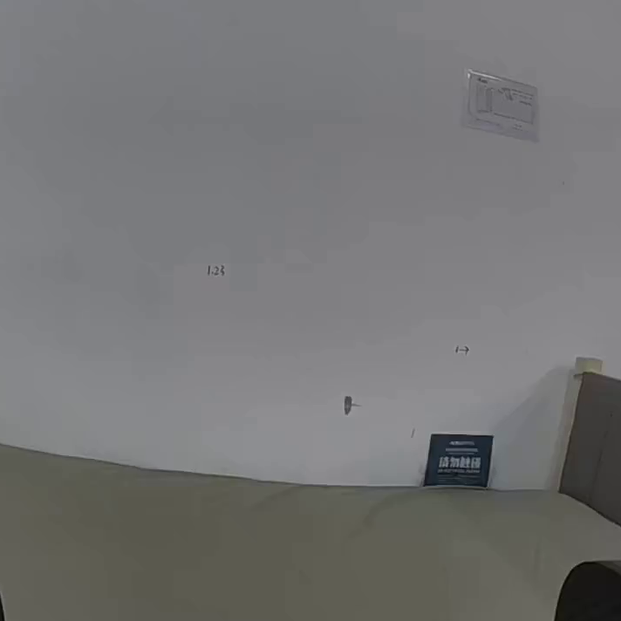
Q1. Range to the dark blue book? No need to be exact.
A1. 1178 millimeters.

